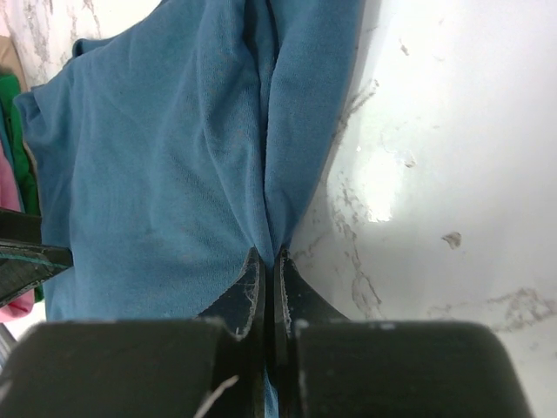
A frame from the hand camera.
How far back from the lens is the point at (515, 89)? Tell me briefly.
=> About 9.2 cm from the camera.
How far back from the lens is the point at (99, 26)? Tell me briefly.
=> About 22.5 cm from the camera.
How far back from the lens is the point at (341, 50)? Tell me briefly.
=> About 11.8 cm from the camera.
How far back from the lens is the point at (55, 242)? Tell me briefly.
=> About 26.9 cm from the camera.
